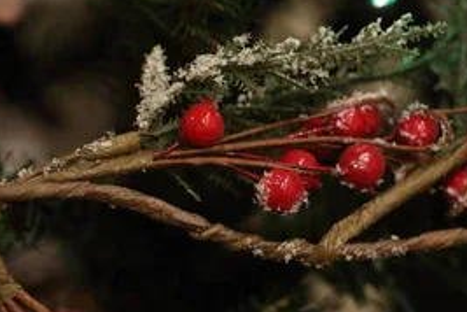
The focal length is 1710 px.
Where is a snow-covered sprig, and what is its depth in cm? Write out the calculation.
Location: (277, 67)
Edges: (140, 92), (441, 28)
Span in pixels = √((441 − 140)² + (92 − 28)²) = 308 px
True span ≈ 7.1 cm
Distance = focal length × true span ÷ span in pixels = 1710 × 7.1 ÷ 308 = 39.4 cm
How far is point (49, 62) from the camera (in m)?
0.54
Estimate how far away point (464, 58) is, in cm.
45.5
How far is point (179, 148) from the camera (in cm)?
38.9
